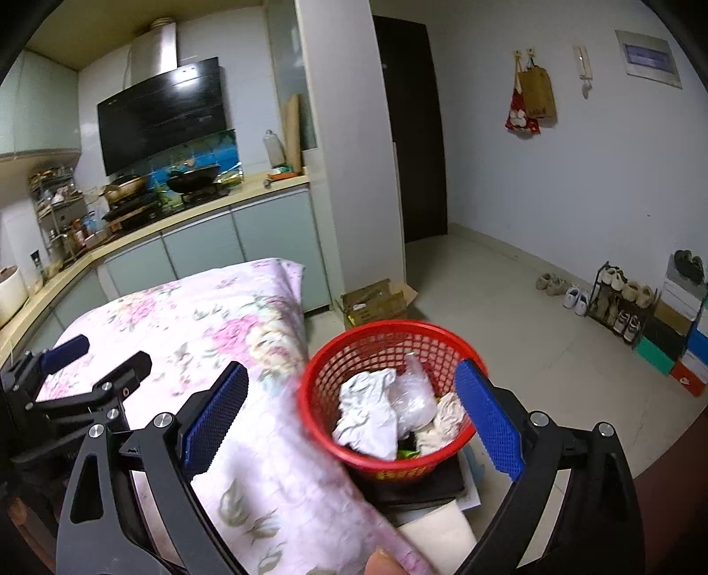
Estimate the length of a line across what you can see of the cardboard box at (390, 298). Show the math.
Real size ≈ 34.3 cm
Edge pixels: (342, 308), (417, 294)
Size in the image = sqrt((417 - 342)^2 + (308 - 294)^2) = 76 px
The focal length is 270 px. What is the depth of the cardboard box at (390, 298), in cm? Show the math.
Distance from the camera = focal length * real size / size in the image = 270 * 34.3 / 76 = 121.9 cm
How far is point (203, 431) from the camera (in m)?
0.068
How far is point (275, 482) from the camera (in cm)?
17.1
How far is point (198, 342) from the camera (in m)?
0.347
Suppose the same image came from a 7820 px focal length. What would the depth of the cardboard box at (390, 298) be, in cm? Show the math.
Distance from the camera = focal length * real size / size in the image = 7820 * 34.3 / 76 = 3529.3 cm
